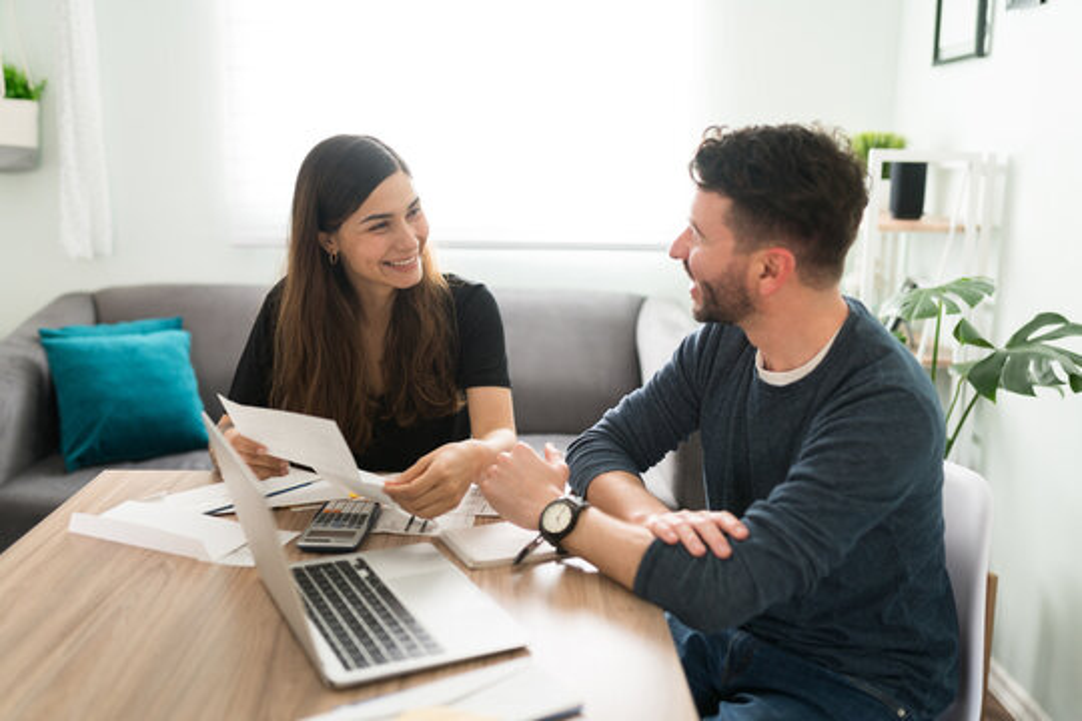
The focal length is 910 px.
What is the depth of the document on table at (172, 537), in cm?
123.0
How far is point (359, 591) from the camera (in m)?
0.957
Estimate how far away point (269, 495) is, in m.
1.353
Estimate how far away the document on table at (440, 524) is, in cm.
126.8
